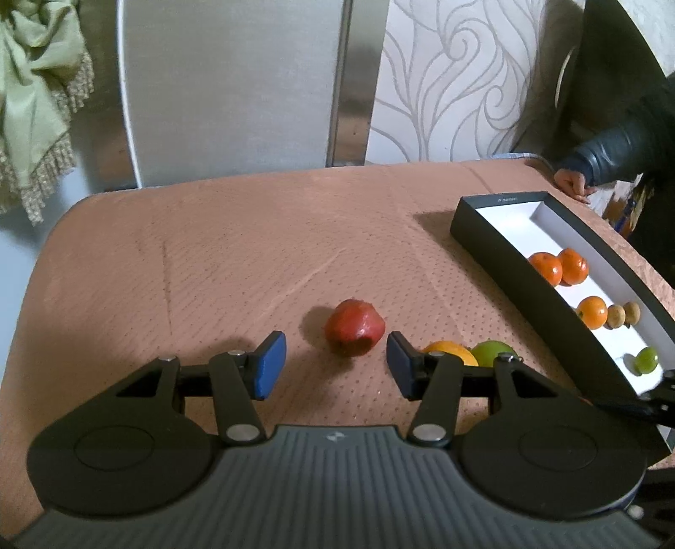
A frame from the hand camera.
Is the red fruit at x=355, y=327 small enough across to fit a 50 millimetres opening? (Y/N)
Y
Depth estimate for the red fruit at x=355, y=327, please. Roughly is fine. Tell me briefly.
The red fruit at x=355, y=327 sits 0.18 metres from the camera.
